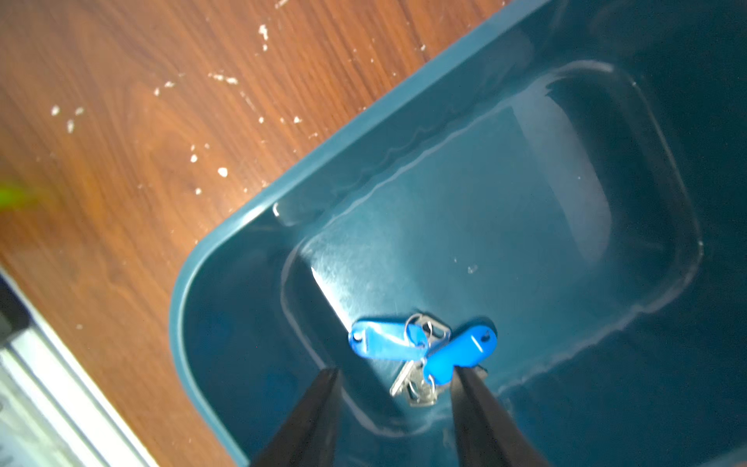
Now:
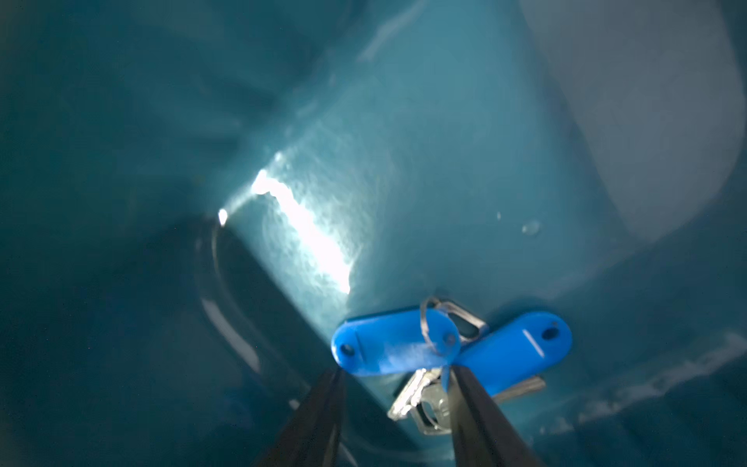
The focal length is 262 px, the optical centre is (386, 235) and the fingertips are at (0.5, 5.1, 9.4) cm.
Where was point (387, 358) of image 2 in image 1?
[381, 349]
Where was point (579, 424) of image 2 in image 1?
[501, 391]
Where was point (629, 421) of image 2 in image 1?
[530, 388]
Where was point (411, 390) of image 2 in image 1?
[405, 374]
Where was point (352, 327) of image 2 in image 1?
[362, 325]
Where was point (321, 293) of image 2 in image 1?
[350, 299]
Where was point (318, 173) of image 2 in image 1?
[358, 229]
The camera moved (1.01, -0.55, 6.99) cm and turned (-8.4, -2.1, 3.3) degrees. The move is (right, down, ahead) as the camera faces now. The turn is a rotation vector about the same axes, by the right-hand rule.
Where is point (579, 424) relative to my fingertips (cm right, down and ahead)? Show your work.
In image 1: (501, 391)
Lens distortion: small
With the camera's turn undone = (501, 391) rotated by (8.4, 2.1, -3.3) degrees = (511, 338)
Shift in y = 338 − 424 = -86 px
Pixels from centre = 338 − 235 = 103 px
Depth = (focal length × move down − pixels from centre × move ahead) / shift = (262 × (-0.55) − 103 × 6.99) / (-86) = (-144.1 − 719.97) / (-86) = -864.07 / (-86) = 10.0 cm
Right of the camera ≈ 7.4 cm
Down from the camera ≈ 6.8 cm
Offset = (right, down, depth) − fingertips = (7.4, 6.8, 10.0) − (0.5, 5.1, 9.4) = (6.9, 1.7, 0.6) cm
Between the fingers? no
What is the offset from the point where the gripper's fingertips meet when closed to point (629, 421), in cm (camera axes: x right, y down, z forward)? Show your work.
In image 1: (530, 388)
Lens distortion: small
With the camera's turn undone = (530, 388) rotated by (8.4, 2.1, -3.3) degrees = (539, 335)
Shift in x = 539 − 629 = -90 px
Pixels from centre = 539 − 386 = 153 px
Depth = (focal length × move right − pixels from centre × move ahead) / shift = (262 × 1.01 − 153 × 6.99) / (-90) = (264.62 − 1069.47) / (-90) = -804.85 / (-90) = 8.9 cm
Right of the camera ≈ 8.3 cm
Down from the camera ≈ 6.0 cm
Offset = (right, down, depth) − fingertips = (8.3, 6.0, 8.9) − (0.5, 5.1, 9.4) = (7.8, 0.9, -0.5) cm
Between the fingers? no
